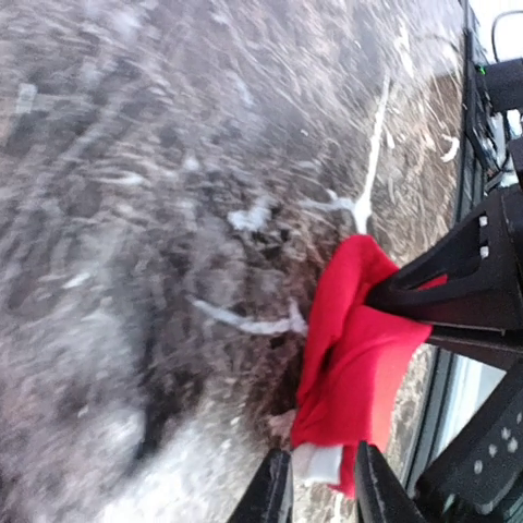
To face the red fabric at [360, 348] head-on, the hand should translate 1.3 centimeters to the right and 0.7 centimeters up.
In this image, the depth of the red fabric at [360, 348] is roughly 12.9 centimeters.
